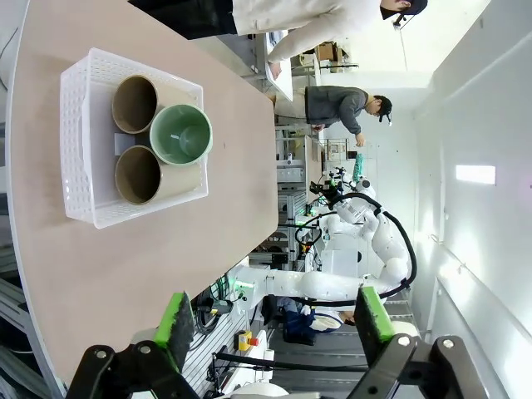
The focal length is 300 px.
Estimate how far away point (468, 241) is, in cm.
261.8
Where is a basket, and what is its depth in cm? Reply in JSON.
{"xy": [79, 159], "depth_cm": 29.8}
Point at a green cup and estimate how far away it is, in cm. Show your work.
Location: (181, 135)
Endpoints: (181, 104), (181, 165)
Span in pixels = 165 − 104 = 61 px
Physical span ≈ 8.5 cm
Depth = focal length × physical span ÷ span in pixels = 300 × 8.5 ÷ 61 = 41.8 cm
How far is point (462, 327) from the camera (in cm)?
249.9
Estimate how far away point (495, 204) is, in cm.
205.1
